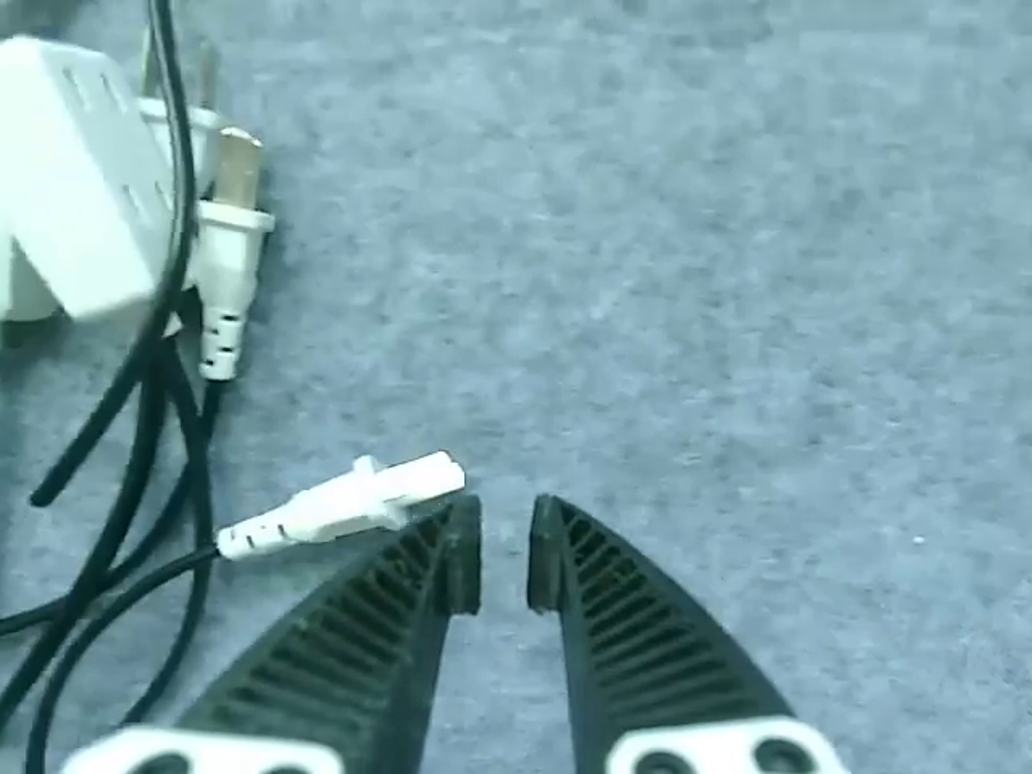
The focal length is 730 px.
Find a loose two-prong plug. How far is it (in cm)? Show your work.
Location: (347, 500)
Edges: (250, 517), (462, 477)
Apparent span = sqrt((462 - 250)^2 + (517 - 477)^2) = 216 px
Real span: about 5.2 cm
Distance from the camera = focal length * real span / apparent span = 730 * 5.2 / 216 = 17.6 cm
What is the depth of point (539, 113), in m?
0.170
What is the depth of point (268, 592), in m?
0.176
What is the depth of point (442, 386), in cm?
17.2
